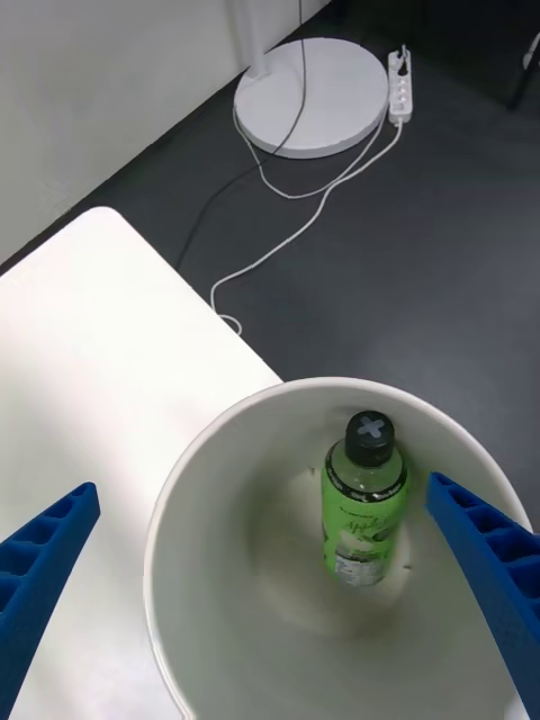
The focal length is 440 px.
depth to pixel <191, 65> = 5.3 feet
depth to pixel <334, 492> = 1.0 feet
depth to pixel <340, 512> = 1.0 feet
